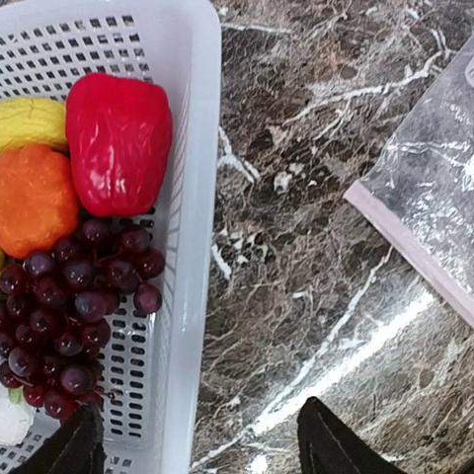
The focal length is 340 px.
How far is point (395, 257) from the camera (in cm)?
22.4
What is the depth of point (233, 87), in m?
0.24
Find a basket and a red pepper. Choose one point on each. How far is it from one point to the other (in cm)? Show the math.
Basket: at (30, 48), depth ≈ 18.2 cm
Red pepper: at (118, 118), depth ≈ 18.1 cm
Offset in the image plane ≈ 8.7 cm
Depth offset = 18.2 − 18.1 = 0.1 cm
Straight-line distance = √(offset in the image plane² + depth offset²) = √(8.7² + 0.1²) = 8.7 cm
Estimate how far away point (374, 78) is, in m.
0.23
